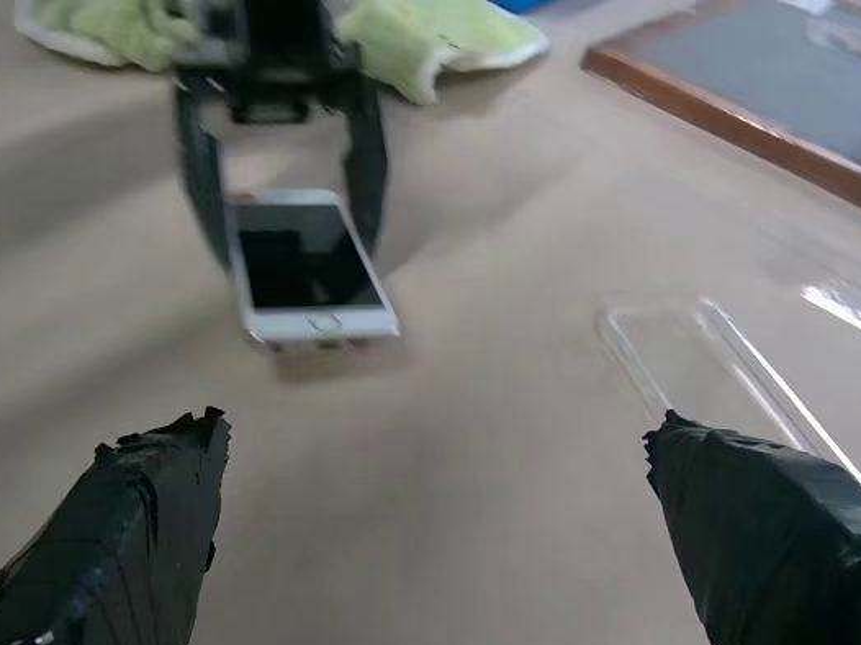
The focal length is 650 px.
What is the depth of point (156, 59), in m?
0.362
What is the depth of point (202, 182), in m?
0.242
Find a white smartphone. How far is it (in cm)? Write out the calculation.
Position in the image: (306, 282)
Edge pixels: (233, 268), (368, 264)
Size in the image = sqrt((368 - 233)^2 + (268 - 264)^2) = 135 px
Real size: about 5.2 cm
Distance from the camera = focal length * real size / size in the image = 650 * 5.2 / 135 = 25.0 cm
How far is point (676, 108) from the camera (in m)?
0.392
